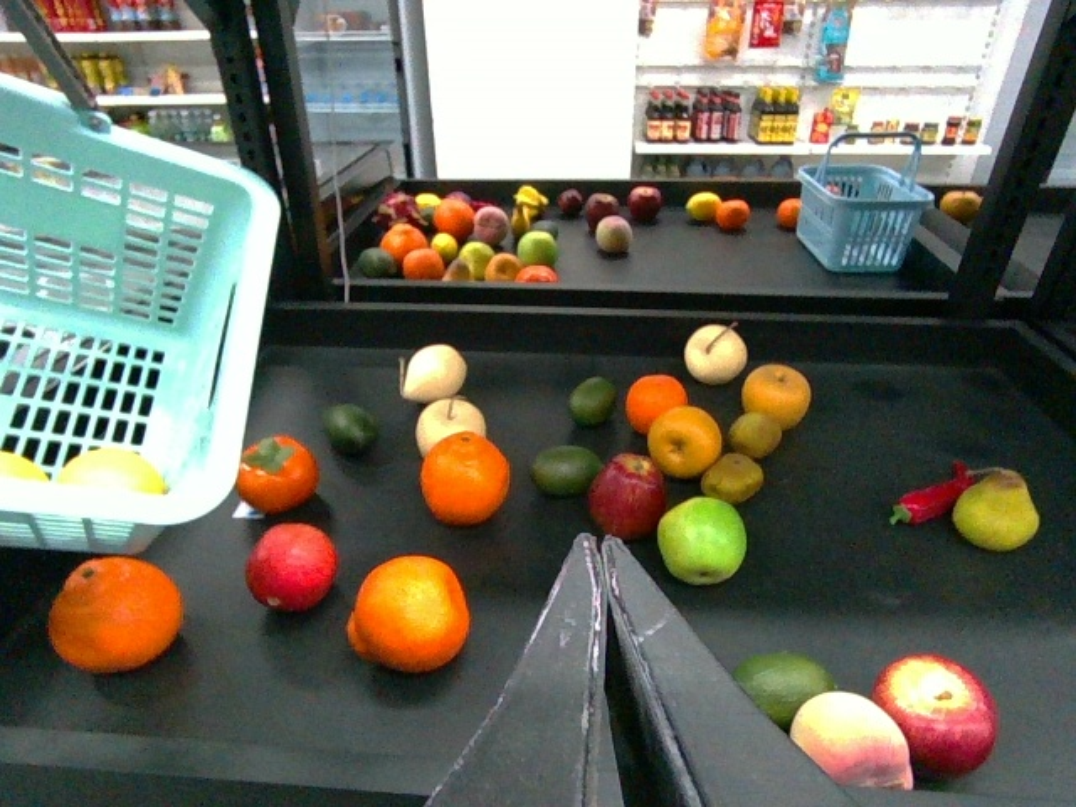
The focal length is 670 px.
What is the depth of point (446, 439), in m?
0.73
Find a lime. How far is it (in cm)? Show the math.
Position in the image: (592, 402)
Endpoints: (592, 377), (592, 424)
Apparent size = 424 − 377 = 47 px
Actual size ≈ 6.4 cm
Distance from the camera = focal length × actual size / apparent size = 670 × 6.4 / 47 = 91.2 cm
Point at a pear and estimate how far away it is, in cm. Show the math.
Position in the image: (996, 513)
Endpoints: (978, 481), (1012, 549)
Apparent size = √((1012 − 978)² + (549 − 481)²) = 76 px
Actual size ≈ 7.3 cm
Distance from the camera = focal length × actual size / apparent size = 670 × 7.3 / 76 = 64.4 cm
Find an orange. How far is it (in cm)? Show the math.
Position in the image: (409, 622)
Endpoints: (394, 667), (431, 557)
Apparent size = √((431 − 394)² + (667 − 557)²) = 116 px
Actual size ≈ 9.3 cm
Distance from the camera = focal length × actual size / apparent size = 670 × 9.3 / 116 = 53.7 cm
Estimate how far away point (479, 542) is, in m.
0.71
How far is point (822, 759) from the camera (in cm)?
45.1
